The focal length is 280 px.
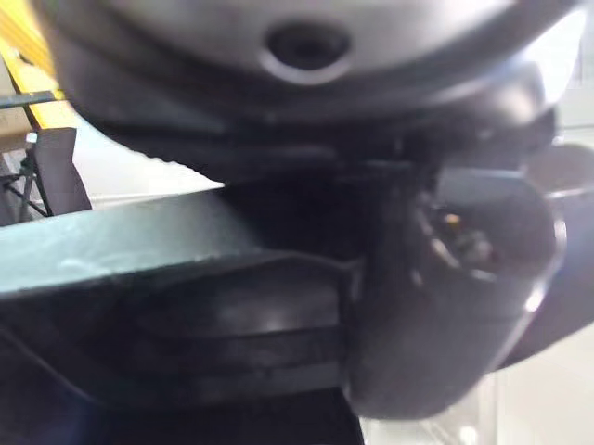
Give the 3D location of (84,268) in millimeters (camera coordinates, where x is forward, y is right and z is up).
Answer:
(62, -50, -7)

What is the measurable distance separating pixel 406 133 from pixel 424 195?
10mm

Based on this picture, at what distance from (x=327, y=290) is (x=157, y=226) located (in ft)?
0.166

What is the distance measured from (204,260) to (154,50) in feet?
0.118

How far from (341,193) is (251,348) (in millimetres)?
70

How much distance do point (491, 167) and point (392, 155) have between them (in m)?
0.018

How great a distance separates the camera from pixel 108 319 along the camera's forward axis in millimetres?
87

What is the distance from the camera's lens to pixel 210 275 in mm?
85

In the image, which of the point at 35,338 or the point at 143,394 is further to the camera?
the point at 143,394

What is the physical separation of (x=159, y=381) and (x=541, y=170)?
12.6 centimetres

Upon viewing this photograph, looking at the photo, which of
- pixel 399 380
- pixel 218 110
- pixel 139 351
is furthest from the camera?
pixel 139 351

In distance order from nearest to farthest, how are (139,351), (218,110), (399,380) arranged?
(218,110)
(399,380)
(139,351)

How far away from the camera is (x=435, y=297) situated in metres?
0.051

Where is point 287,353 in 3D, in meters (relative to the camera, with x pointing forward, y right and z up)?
(0.099, -0.008, -0.041)

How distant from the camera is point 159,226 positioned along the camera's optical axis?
0.210ft

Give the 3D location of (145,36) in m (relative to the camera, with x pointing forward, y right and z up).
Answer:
(0.037, -0.022, 0.027)

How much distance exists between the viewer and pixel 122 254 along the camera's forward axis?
0.201 ft

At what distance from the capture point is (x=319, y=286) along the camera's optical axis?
87mm

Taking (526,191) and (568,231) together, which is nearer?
(526,191)

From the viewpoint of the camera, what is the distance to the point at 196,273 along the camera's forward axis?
0.083 m

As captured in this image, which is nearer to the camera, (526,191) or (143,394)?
(526,191)

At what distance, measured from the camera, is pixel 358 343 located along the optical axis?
0.225 ft

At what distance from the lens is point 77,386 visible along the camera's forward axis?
3.57 inches
